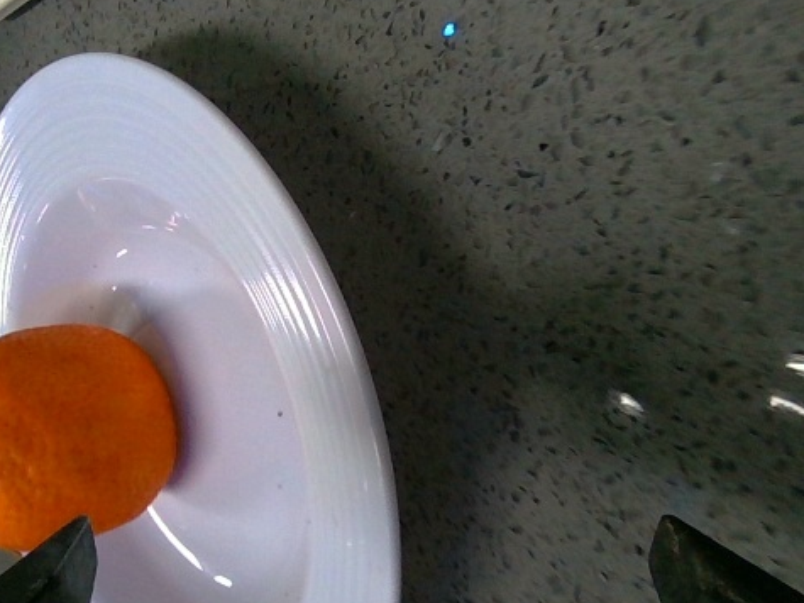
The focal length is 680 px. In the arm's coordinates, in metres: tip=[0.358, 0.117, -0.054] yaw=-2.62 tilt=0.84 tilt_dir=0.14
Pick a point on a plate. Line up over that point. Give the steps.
Plate: pixel (127, 212)
Spot straight below the gripper: (543, 448)
Error right in the picture ≈ -0.122 m
Error up in the picture ≈ 0.046 m
Picture right, in the arm's axes = (cos(yaw), sin(yaw)) = (cos(-2.62), sin(-2.62)) = (-0.867, -0.498)
Picture up, in the arm's axes = (-sin(yaw), cos(yaw)) = (0.498, -0.867)
Move = error right × picture right + error up × picture up = -0.122 × (-0.867, -0.498) + 0.046 × (0.498, -0.867) = (0.129, 0.021) m
Target = tip + move = (0.358, 0.117) + (0.129, 0.021) = (0.487, 0.138) m
Distance to move = √(0.129² + 0.021²) = 0.131 m
Lined up to begin with (within 0.02 m)? 0.131 ≥ 0.02, so no
